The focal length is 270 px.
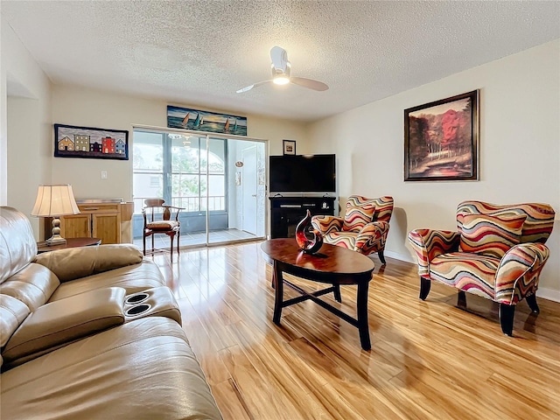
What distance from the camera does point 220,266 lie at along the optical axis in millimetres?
3732

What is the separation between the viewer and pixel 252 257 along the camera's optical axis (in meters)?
4.18

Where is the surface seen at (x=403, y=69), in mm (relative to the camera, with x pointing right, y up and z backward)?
(1477, 1675, -3221)

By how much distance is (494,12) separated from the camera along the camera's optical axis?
2.18 m

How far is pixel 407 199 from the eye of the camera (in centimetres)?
397

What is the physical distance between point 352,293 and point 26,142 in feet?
13.3

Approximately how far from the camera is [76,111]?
3861mm

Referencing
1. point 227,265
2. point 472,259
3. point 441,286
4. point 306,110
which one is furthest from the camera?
point 306,110

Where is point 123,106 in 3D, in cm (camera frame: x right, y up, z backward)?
(-241, 160, -417)

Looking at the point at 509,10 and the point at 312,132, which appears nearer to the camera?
the point at 509,10

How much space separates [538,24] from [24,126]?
207 inches

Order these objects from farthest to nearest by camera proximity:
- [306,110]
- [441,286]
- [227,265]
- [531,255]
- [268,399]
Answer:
1. [306,110]
2. [227,265]
3. [441,286]
4. [531,255]
5. [268,399]

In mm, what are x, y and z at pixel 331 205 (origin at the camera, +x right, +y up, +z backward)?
(952, 89, -5020)

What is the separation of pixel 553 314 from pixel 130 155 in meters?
5.38

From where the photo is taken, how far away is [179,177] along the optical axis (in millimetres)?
6488

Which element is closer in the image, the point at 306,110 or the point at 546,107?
the point at 546,107

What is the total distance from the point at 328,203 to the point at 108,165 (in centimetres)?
367

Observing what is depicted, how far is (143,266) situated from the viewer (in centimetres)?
203

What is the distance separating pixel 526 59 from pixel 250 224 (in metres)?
5.13

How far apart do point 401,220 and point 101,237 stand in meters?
4.31

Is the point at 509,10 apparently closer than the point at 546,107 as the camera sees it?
Yes

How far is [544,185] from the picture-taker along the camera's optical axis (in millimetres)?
2646

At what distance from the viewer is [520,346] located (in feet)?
6.01
